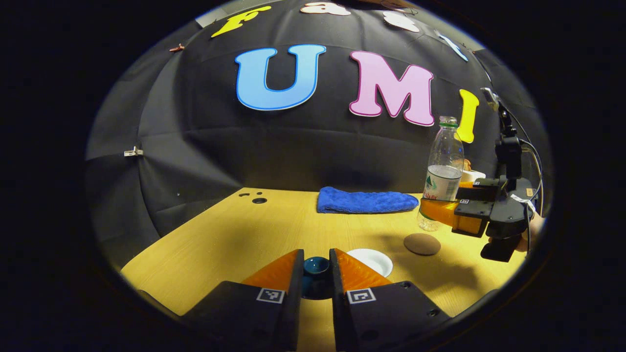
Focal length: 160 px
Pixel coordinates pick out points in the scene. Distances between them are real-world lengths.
distance point (413, 115) to point (249, 79)	593 mm
point (290, 256) depth	122 mm
point (324, 273) distance from lens	106 mm
depth separation point (405, 148) to point (227, 188)	141 mm
point (413, 115) distance to camera	444 mm
depth at point (398, 218)	428 mm
point (249, 79) camera depth	402 mm
